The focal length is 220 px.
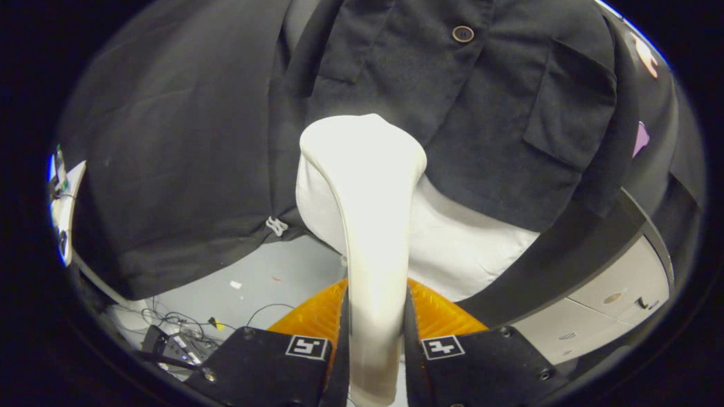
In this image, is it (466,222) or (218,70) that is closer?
(466,222)

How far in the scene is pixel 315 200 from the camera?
1.040 feet

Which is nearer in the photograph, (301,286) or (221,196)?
(221,196)

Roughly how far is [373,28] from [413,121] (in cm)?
14.4

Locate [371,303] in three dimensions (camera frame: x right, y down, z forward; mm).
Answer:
(4, 62, 107)

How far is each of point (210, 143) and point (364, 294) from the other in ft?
2.813

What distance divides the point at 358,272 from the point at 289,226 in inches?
51.21

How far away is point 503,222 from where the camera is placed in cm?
21.5

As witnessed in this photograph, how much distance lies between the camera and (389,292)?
11.1 centimetres

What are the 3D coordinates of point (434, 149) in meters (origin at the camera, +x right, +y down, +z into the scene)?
(0.074, -0.063, 0.213)

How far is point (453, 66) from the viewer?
160 millimetres

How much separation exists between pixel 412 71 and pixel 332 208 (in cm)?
22.4

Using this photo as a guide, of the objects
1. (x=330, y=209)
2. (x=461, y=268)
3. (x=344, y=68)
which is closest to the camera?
(x=344, y=68)

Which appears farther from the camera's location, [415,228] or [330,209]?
[330,209]

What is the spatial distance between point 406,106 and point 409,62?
59 millimetres

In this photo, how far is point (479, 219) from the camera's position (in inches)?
8.93

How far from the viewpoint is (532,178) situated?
0.178 meters

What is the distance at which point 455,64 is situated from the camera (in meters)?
0.157

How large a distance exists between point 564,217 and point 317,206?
1.223ft

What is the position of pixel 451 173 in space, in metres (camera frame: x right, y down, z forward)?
(0.093, -0.036, 0.216)

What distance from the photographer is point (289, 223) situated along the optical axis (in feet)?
4.343

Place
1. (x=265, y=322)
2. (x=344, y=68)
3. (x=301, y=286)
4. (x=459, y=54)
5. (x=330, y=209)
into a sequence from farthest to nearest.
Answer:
(x=301, y=286) > (x=265, y=322) > (x=330, y=209) > (x=344, y=68) > (x=459, y=54)

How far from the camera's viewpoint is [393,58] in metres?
0.184
